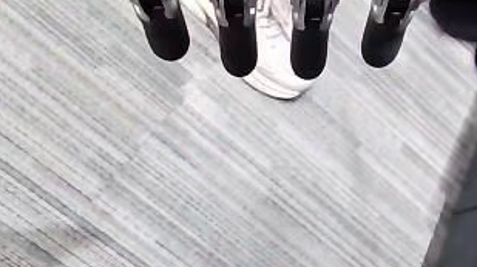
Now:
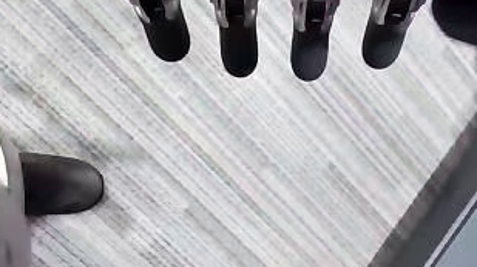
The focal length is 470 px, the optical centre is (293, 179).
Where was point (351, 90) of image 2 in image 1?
[325, 201]
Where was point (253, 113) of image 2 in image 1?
[234, 243]
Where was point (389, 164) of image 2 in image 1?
out of view
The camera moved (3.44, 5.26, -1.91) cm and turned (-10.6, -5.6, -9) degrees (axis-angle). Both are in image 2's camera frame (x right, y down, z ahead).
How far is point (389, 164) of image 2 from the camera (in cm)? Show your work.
Same point in image 1: out of view, so can't triangulate
Depth by eye ≈ 72.3 cm
